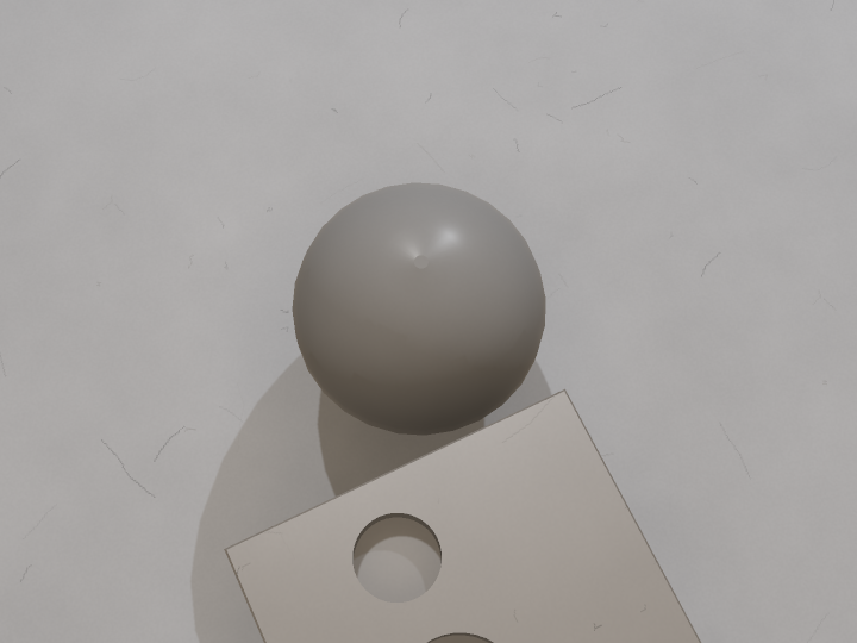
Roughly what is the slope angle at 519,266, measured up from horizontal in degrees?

around 50 deg

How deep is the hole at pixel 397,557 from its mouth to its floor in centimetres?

around 0.6 cm

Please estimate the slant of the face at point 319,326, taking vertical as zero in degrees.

around 34 deg

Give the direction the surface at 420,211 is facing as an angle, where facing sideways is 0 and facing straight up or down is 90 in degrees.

around 65 deg

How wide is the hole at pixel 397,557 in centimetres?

around 2.0 cm

